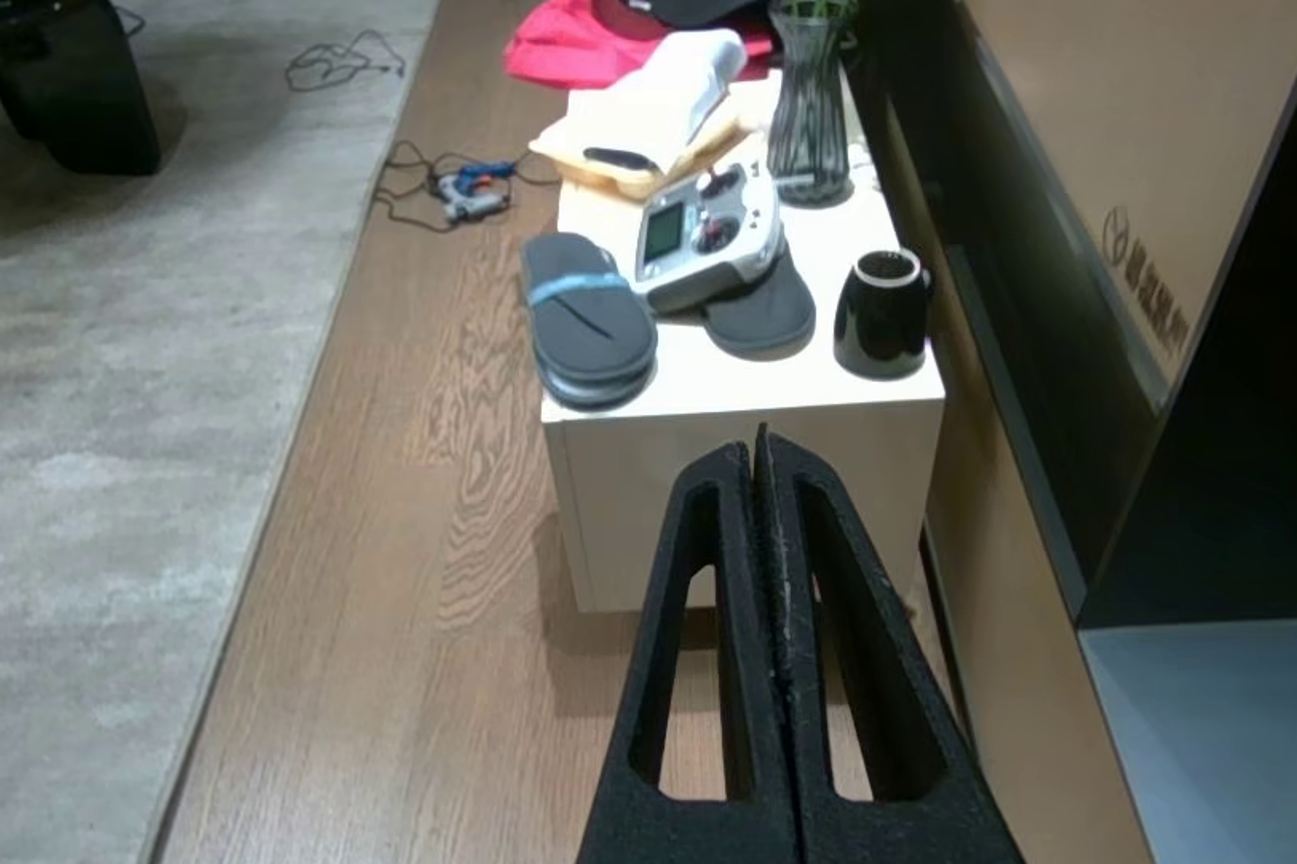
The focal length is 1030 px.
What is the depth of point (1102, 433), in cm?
78.0
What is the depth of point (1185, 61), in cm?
64.0
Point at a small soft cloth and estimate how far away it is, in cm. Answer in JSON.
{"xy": [593, 326], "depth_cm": 100.1}
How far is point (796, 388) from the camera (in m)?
0.98
